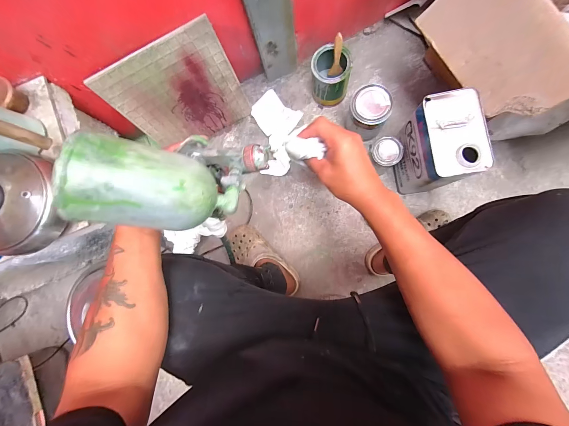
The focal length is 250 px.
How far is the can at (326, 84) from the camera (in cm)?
71.3
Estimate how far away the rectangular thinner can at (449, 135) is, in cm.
59.0
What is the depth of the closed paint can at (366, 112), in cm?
69.2
